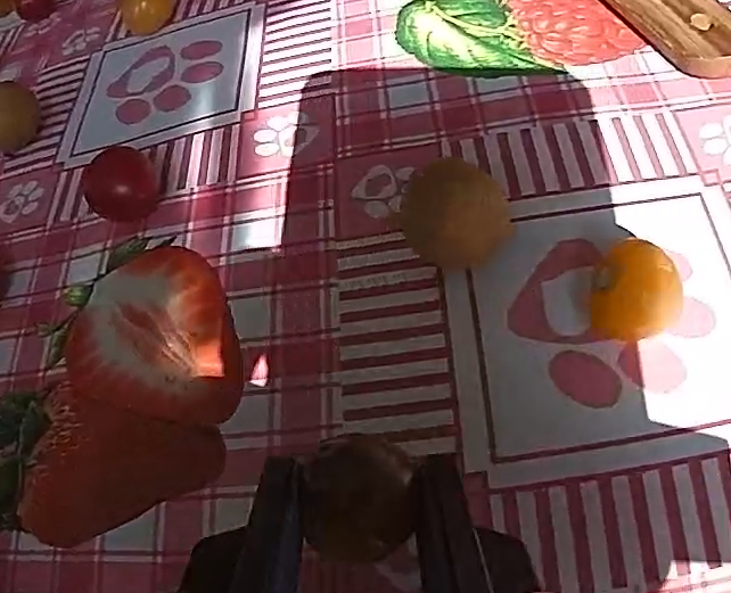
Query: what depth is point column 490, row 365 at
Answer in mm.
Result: The camera is 153mm from point column 490, row 365.
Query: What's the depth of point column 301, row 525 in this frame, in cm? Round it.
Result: 11cm.
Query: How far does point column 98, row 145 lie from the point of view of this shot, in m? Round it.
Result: Looks like 0.23m.
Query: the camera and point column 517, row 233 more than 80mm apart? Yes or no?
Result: yes
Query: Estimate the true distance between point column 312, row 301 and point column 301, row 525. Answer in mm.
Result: Just about 69mm.
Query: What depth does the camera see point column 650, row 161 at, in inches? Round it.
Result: Around 7in.
